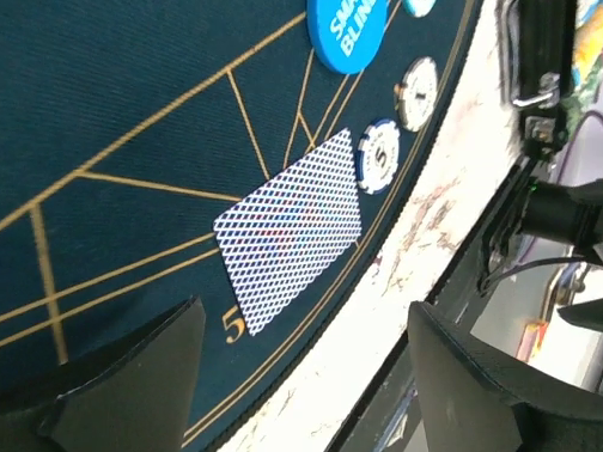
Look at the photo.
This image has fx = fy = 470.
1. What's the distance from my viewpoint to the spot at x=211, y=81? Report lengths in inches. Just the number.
6.2
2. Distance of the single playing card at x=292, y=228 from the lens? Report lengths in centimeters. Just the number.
21.2
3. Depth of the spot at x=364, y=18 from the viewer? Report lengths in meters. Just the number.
0.203
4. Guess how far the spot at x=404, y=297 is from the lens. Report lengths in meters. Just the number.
0.347
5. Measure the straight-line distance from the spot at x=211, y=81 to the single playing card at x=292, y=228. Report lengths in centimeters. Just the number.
7.6
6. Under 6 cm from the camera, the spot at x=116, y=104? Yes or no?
No
